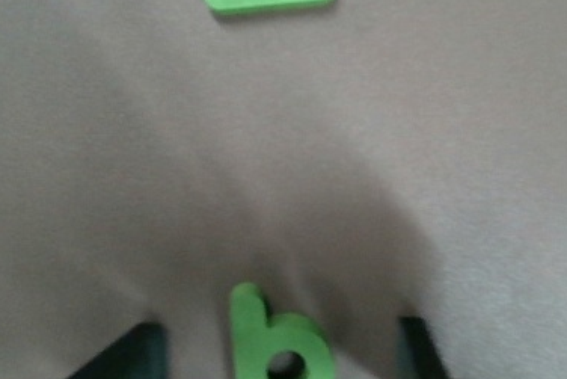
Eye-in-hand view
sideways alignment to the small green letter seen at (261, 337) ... Left: 0.3 centimeters.
